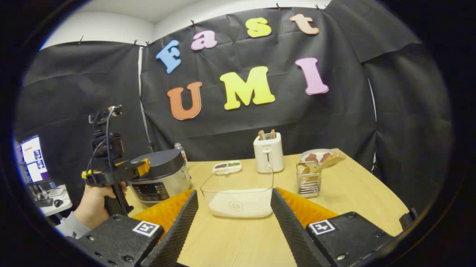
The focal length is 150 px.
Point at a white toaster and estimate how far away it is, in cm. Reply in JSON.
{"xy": [269, 146], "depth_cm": 62.1}
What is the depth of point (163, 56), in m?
1.053
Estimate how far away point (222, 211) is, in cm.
37.1
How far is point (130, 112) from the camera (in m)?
1.103
